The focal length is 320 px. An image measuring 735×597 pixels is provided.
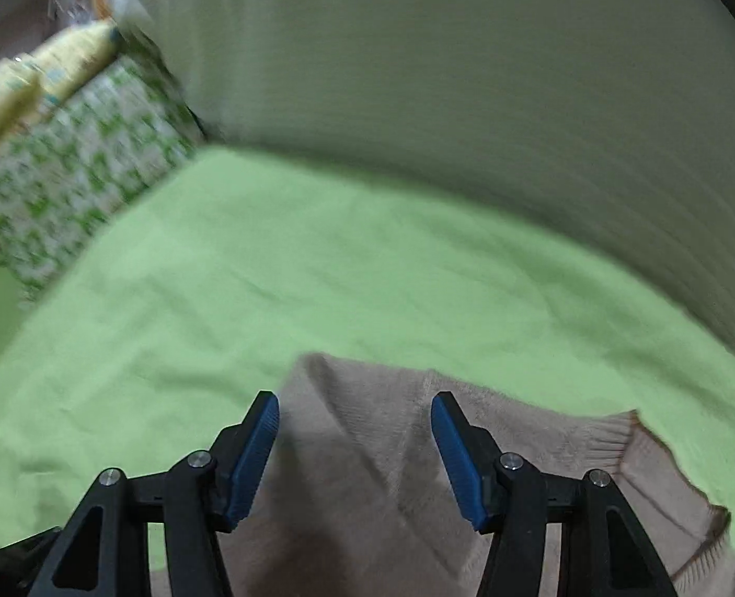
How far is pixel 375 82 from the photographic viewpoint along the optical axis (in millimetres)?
162

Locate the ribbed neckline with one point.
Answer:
(659, 472)

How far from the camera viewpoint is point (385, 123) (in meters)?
0.182

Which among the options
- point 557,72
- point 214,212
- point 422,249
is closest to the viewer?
point 557,72

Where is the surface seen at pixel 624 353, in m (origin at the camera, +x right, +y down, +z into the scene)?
(0.145, 0.029, 0.136)

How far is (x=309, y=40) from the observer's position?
155mm

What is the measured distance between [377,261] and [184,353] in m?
0.134

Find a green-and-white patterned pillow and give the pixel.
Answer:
[69, 190]

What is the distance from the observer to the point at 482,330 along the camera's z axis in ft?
0.523

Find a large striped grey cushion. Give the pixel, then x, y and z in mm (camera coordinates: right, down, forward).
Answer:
[461, 101], at (52, -107, 145)

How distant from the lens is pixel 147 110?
0.260 m

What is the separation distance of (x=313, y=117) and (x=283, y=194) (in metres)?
0.063

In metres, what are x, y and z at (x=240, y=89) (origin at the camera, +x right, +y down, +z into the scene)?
(-0.106, -0.182, 0.218)

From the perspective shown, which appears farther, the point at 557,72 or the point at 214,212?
the point at 214,212

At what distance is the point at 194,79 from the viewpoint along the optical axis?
9.04 inches

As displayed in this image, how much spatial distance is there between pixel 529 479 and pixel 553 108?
6.18 inches

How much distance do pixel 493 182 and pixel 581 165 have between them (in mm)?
56

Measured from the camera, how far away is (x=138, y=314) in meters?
0.200

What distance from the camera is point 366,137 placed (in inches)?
7.81
